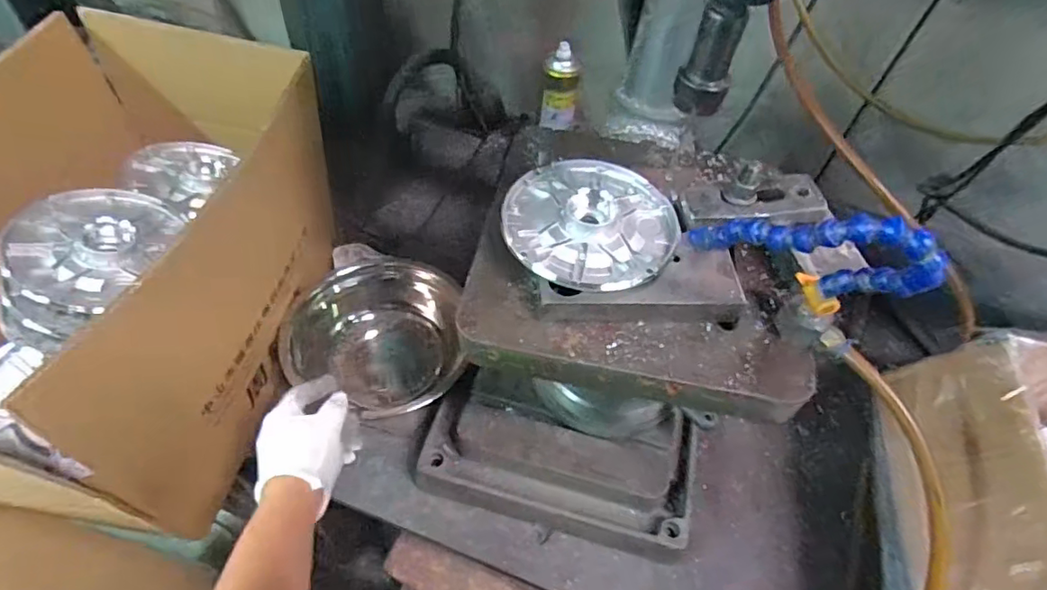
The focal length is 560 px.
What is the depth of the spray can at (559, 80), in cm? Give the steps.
Edges: (564, 40), (557, 130)
True size ≈ 15.0 cm
Size in the image = √((564 - 557)² + (130 - 40)²) = 90 px
Depth = focal length · true size / size in the image = 560 · 15.0 / 90 = 93.3 cm
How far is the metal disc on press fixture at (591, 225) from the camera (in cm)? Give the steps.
Edges: (501, 227), (680, 227)
True size ≈ 14.3 cm
Size in the image = 680 - 501 = 179 px
Depth = focal length · true size / size in the image = 560 · 14.3 / 179 = 44.7 cm
